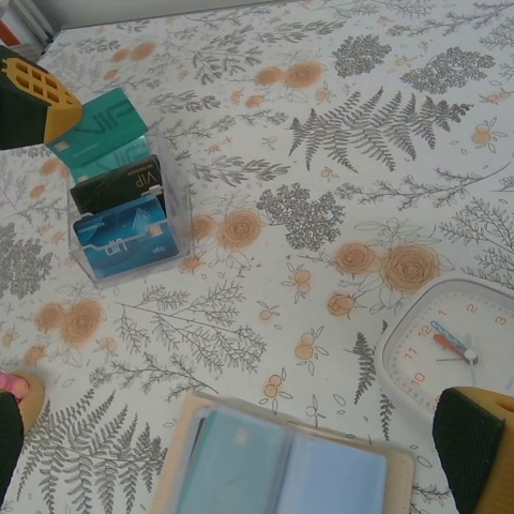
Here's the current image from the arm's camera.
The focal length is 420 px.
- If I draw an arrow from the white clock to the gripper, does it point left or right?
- Left
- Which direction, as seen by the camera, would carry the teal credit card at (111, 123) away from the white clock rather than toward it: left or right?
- Left
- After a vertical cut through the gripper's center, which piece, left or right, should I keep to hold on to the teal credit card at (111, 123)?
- Left
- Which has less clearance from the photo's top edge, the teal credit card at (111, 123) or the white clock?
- The teal credit card
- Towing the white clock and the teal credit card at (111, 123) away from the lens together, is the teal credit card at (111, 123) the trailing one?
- No
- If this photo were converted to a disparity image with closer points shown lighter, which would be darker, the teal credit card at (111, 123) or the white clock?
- The teal credit card
